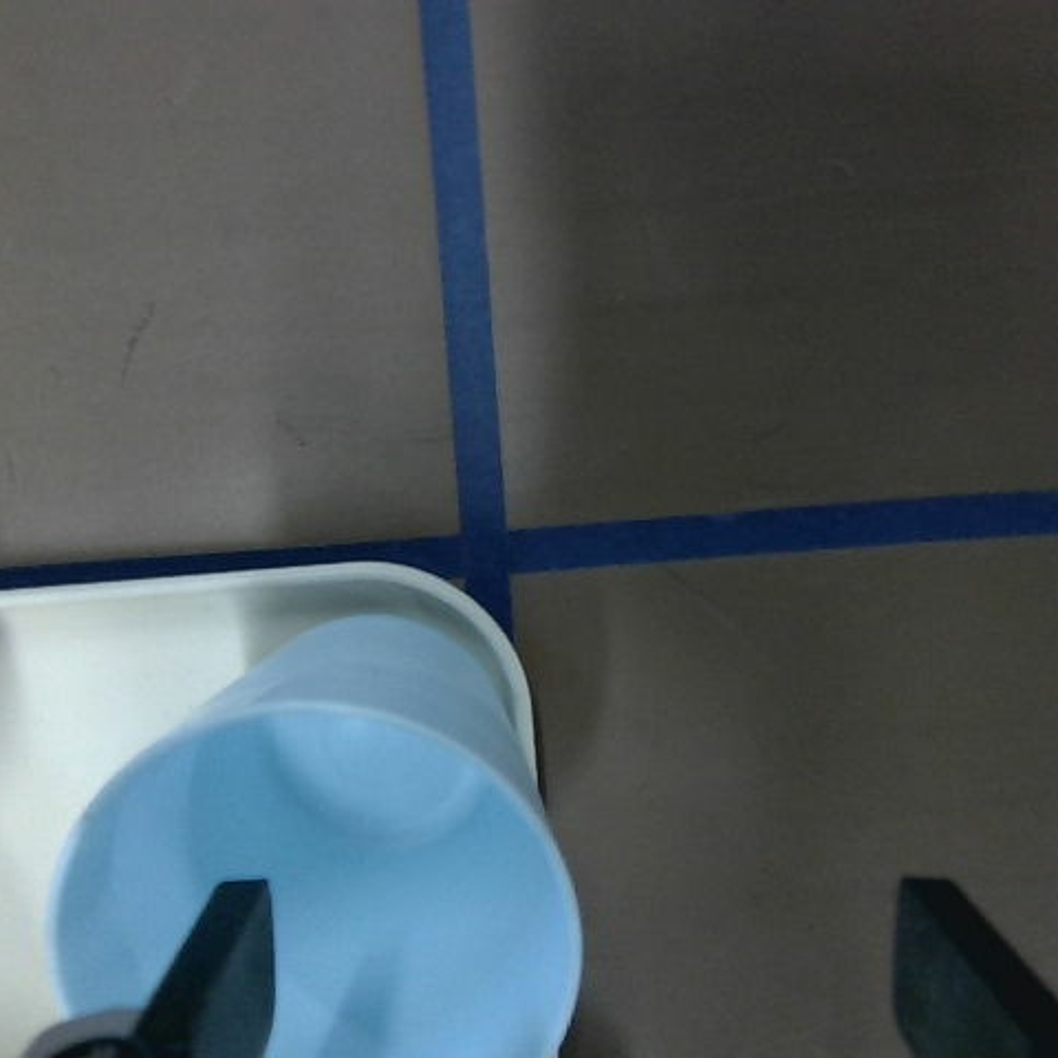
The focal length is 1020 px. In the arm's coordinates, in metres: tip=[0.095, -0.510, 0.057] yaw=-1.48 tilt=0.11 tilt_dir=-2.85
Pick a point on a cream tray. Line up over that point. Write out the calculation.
Cream tray: at (133, 662)
Where the gripper would land: (566, 738)
Error right in the picture ≈ -0.091 m
Error up in the picture ≈ 0.019 m
Picture right, in the arm's axes = (cos(yaw), sin(yaw)) = (cos(-1.48), sin(-1.48)) = (0.091, -0.996)
Picture up, in the arm's axes = (-sin(yaw), cos(yaw)) = (0.996, 0.091)
Move = error right × picture right + error up × picture up = -0.091 × (0.091, -0.996) + 0.019 × (0.996, 0.091) = (0.011, 0.092) m
Goal = tip + move = (0.095, -0.510) + (0.011, 0.092) = (0.106, -0.418) m
Distance to move = √(0.011² + 0.092²) = 0.093 m
Lined up before the move (within 0.02 m)? 0.093 ≥ 0.02, so no
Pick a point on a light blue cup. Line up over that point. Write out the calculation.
Light blue cup: at (331, 882)
Where the gripper would land: (566, 738)
Error right in the picture ≈ -0.048 m
Error up in the picture ≈ -0.020 m
Picture right, in the arm's axes = (cos(yaw), sin(yaw)) = (cos(-1.48), sin(-1.48)) = (0.091, -0.996)
Picture up, in the arm's axes = (-sin(yaw), cos(yaw)) = (0.996, 0.091)
Move = error right × picture right + error up × picture up = -0.048 × (0.091, -0.996) + (-0.020) × (0.996, 0.091) = (-0.024, 0.046) m
Goal = tip + move = (0.095, -0.510) + (-0.024, 0.046) = (0.071, -0.464) m
Distance to move = √((-0.024)² + 0.046²) = 0.052 m
Lined up before the move (within 0.02 m)? 0.052 ≥ 0.02, so no
